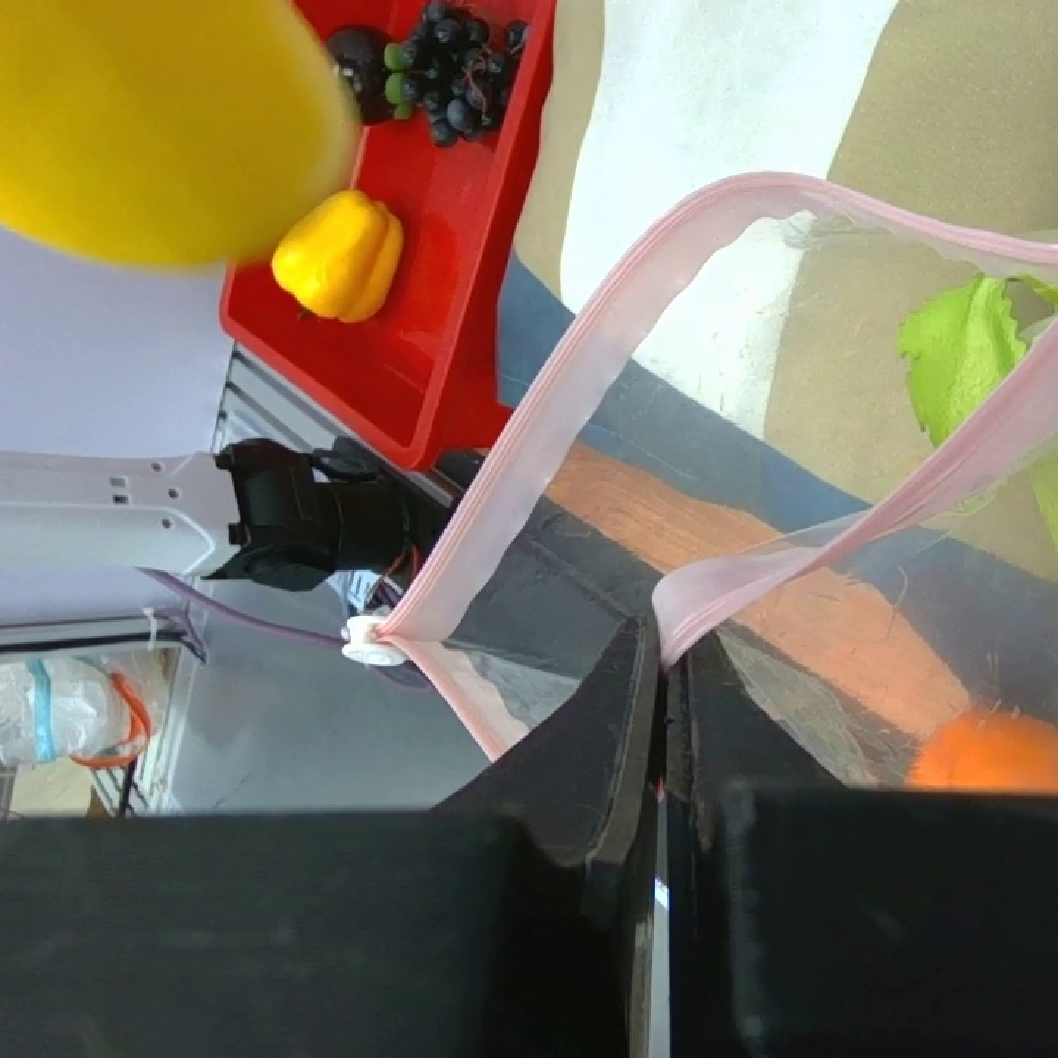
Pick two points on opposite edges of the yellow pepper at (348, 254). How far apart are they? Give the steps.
True span ~ 9.1 cm
Opposite edges: (303, 306), (387, 210)
Apparent span = sqrt((387 - 303)**2 + (306 - 210)**2) = 128 px
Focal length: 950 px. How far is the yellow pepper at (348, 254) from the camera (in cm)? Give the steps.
Distance from the camera = focal length * true span / apparent span = 950 * 9.1 / 128 = 67.5 cm
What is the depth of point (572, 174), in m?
0.399
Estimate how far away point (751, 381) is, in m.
0.332
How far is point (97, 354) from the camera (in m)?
0.787
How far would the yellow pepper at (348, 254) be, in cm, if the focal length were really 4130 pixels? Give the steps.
Distance from the camera = focal length * true span / apparent span = 4130 * 9.1 / 128 = 293.6 cm
